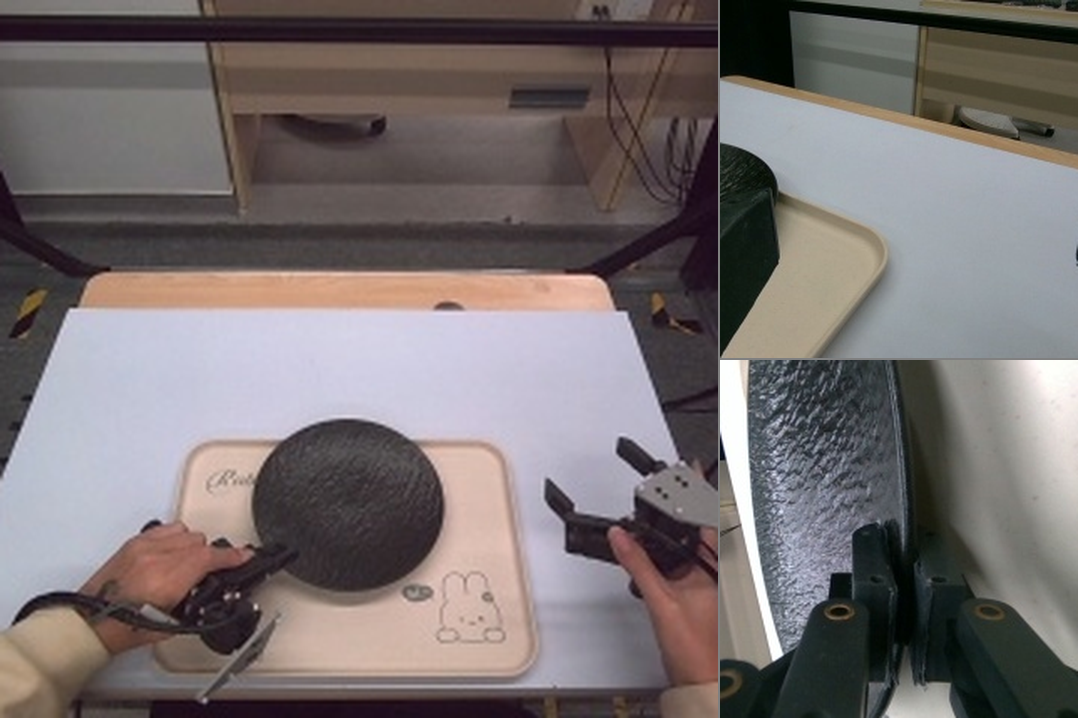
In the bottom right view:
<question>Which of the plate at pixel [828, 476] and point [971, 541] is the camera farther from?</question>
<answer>plate at pixel [828, 476]</answer>
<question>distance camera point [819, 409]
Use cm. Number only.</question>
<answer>17</answer>
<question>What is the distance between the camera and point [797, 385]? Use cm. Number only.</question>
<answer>19</answer>
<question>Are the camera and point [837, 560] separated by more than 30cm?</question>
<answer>no</answer>
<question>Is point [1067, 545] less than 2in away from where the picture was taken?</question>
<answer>no</answer>
